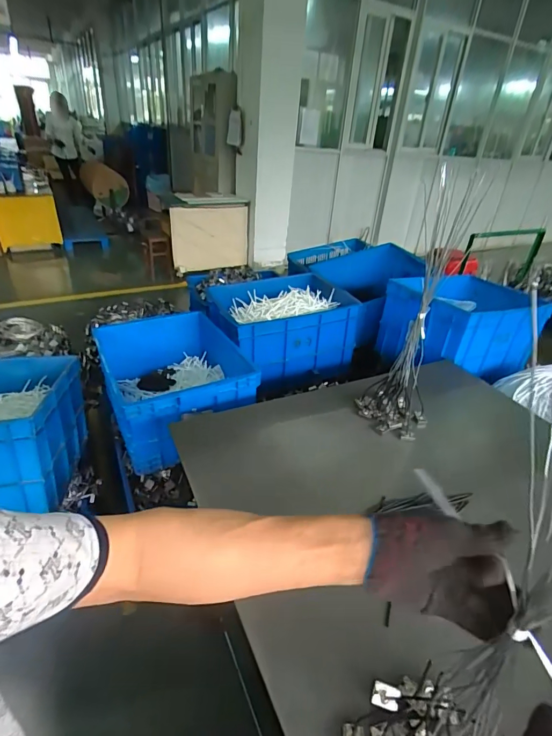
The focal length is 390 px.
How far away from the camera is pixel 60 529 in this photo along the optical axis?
12.39 inches

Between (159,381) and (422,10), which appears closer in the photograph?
(159,381)

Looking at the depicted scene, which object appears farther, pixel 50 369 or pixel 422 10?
pixel 422 10

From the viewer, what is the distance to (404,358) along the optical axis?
0.92 meters

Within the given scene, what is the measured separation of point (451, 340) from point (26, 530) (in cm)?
130.1

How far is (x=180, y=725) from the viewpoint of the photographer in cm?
52.5

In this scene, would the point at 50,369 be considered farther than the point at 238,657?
Yes

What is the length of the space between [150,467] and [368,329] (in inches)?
38.06

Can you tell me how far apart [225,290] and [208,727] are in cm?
137.5

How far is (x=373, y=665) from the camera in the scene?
54.6 cm

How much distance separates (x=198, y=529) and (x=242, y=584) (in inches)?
2.68

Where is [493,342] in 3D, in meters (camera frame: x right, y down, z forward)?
(0.724, -0.085, 1.302)

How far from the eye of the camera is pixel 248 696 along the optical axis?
0.55 m

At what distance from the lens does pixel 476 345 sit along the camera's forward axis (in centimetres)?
131.2

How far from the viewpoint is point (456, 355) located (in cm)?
132.2

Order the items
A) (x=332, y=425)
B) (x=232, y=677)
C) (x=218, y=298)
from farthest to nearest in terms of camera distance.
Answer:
1. (x=218, y=298)
2. (x=332, y=425)
3. (x=232, y=677)

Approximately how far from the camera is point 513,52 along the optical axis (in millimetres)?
2106

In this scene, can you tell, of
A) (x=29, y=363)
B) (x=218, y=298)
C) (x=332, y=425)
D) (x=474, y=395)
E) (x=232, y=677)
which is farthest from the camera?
(x=218, y=298)

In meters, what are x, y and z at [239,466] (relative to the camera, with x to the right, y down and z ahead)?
(-0.092, 0.248, 0.985)

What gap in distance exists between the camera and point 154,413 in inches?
42.42

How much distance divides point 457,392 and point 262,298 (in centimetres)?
85.4

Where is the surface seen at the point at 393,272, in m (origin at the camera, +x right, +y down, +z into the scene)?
(0.593, -0.482, 1.971)

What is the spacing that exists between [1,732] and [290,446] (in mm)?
752
